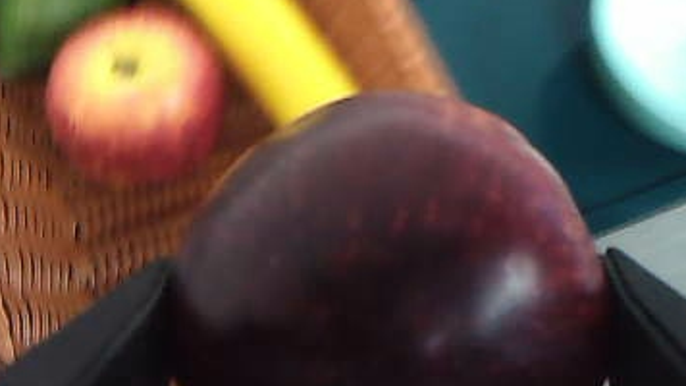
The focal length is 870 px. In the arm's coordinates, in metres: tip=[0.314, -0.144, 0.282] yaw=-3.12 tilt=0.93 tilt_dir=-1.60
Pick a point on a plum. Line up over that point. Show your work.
Plum: pixel (395, 309)
Where the gripper would land: (399, 279)
Error right in the picture ≈ -0.002 m
Error up in the picture ≈ -0.012 m
Picture right, in the arm's axes = (cos(yaw), sin(yaw)) = (cos(-3.12), sin(-3.12)) = (-1.000, -0.022)
Picture up, in the arm's axes = (-sin(yaw), cos(yaw)) = (0.022, -1.000)
Move = error right · picture right + error up · picture up = -0.002 · (-1.000, -0.022) + (-0.012) · (0.022, -1.000) = (0.002, 0.012) m
New position = tip + move = (0.314, -0.144) + (0.002, 0.012) = (0.316, -0.132) m
Length of the move = √(0.002² + 0.012²) = 0.012 m
Lined up to begin with (within 0.02 m)? 0.012 < 0.02, so yes
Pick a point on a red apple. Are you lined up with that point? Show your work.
Red apple: pixel (131, 93)
Where the gripper would land: (399, 279)
Error right in the picture ≈ -0.090 m
Error up in the picture ≈ 0.132 m
Picture right, in the arm's axes = (cos(yaw), sin(yaw)) = (cos(-3.12), sin(-3.12)) = (-1.000, -0.022)
Picture up, in the arm's axes = (-sin(yaw), cos(yaw)) = (0.022, -1.000)
Move = error right · picture right + error up · picture up = -0.090 · (-1.000, -0.022) + 0.132 · (0.022, -1.000) = (0.093, -0.130) m
New position = tip + move = (0.314, -0.144) + (0.093, -0.130) = (0.407, -0.274) m
Length of the move = √(0.093² + (-0.130)²) = 0.160 m
Lined up (within 0.02 m)? 0.160 ≥ 0.02, so no
